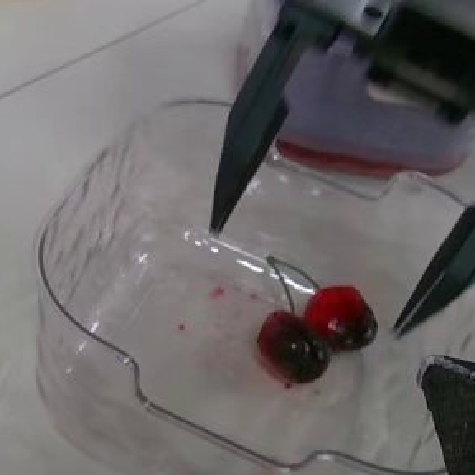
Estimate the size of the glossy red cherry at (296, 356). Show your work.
True span ~ 3.1 cm
Opposite edges: (265, 322), (317, 378)
Span in the image = sqrt((317 - 265)**2 + (378 - 322)**2) = 76 px
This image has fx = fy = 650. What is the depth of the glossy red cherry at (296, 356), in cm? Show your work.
Distance = focal length * true span / span in the image = 650 * 3.1 / 76 = 26.5 cm
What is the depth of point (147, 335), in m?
0.273
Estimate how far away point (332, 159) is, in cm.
36.8
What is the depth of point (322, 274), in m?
0.320
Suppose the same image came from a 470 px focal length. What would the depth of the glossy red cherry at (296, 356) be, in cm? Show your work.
Distance = focal length * true span / span in the image = 470 * 3.1 / 76 = 19.2 cm
